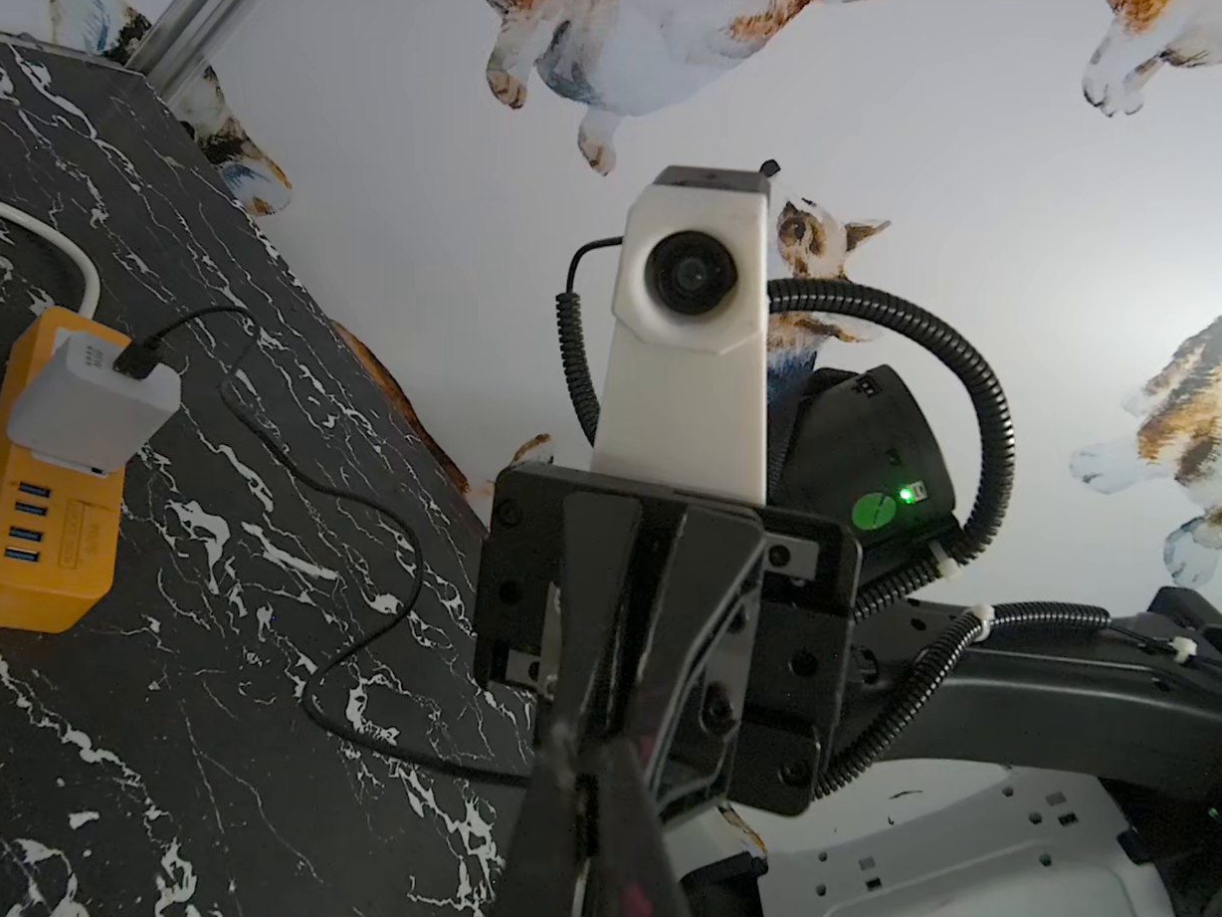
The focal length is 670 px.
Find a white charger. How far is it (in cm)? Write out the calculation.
Location: (86, 411)
Edge pixels: (70, 467), (120, 348)
Apparent size = √((120 - 70)² + (467 - 348)²) = 129 px
Actual size ≈ 6.2 cm
Depth = focal length × actual size / apparent size = 670 × 6.2 / 129 = 32.2 cm
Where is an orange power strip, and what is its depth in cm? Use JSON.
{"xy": [33, 577], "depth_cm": 28.3}
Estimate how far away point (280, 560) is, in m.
0.435
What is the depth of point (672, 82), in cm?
58.9
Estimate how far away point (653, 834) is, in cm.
7.5
